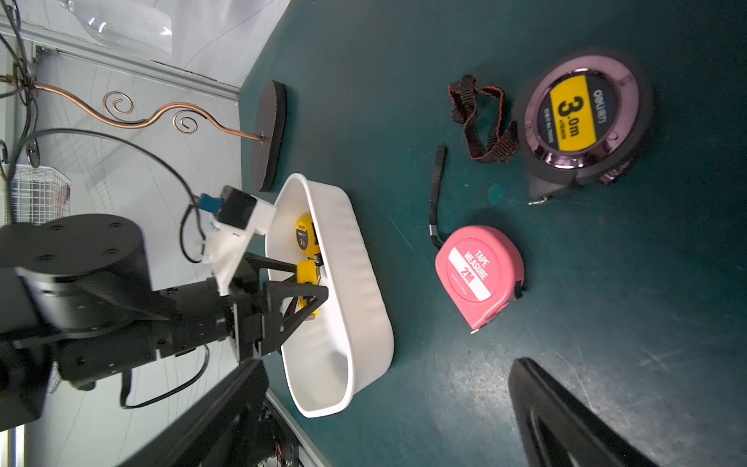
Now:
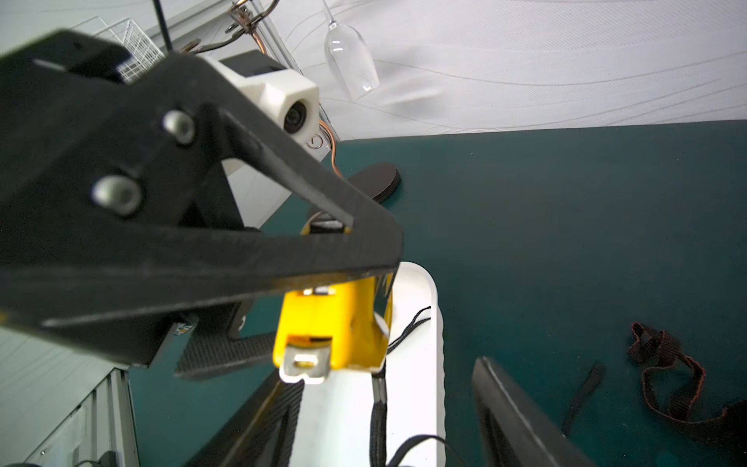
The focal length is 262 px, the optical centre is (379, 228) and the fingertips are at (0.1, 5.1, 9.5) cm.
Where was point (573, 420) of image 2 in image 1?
[437, 208]
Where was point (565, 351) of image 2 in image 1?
[419, 154]
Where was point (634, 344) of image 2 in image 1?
[453, 107]
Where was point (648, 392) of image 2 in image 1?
[473, 143]
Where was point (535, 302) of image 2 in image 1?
[393, 126]
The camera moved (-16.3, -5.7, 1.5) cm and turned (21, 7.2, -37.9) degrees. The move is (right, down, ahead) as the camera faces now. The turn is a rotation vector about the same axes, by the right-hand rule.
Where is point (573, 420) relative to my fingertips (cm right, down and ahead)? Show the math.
Same point in image 1: (437, 208)
Lens distortion: small
Corrected for the turn = (437, 208) rotated by (-21, -7.2, 37.9) degrees = (376, 330)
Parallax in x = 376 - 573 = -197 px
Pixels from centre = 376 - 379 = -3 px
Depth = (focal length · move right - pixels from centre · move ahead) / parallax = (262 · (-16.3) - (-3) · 1.5) / (-197) = (-4270.6 - (-4.5)) / (-197) = -4266.1 / (-197) = 21.7 cm
Right of the camera ≈ 16.1 cm
Down from the camera ≈ 14.9 cm
From the fingertips = (right, down, depth) - fingertips = (16.1, 14.9, 21.7) - (0.1, 5.1, 9.5) = (16.0, 9.8, 12.2) cm
If I closed now, would that point be between the fingertips? no
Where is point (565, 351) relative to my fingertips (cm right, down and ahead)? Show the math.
Same point in image 1: (419, 154)
Lens distortion: small
Corrected for the turn = (419, 154) rotated by (-21, -7.2, 37.9) degrees = (393, 274)
Parallax in x = 393 - 565 = -172 px
Pixels from centre = 393 - 379 = 14 px
Depth = (focal length · move right - pixels from centre · move ahead) / parallax = (262 · (-16.3) - 14 · 1.5) / (-172) = (-4270.6 - 21) / (-172) = -4291.6 / (-172) = 25.0 cm
Right of the camera ≈ 17.8 cm
Down from the camera ≈ 10.9 cm
From the fingertips = (right, down, depth) - fingertips = (17.8, 10.9, 25.0) - (0.1, 5.1, 9.5) = (17.7, 5.8, 15.5) cm
If I closed now, would that point be between the fingertips? no
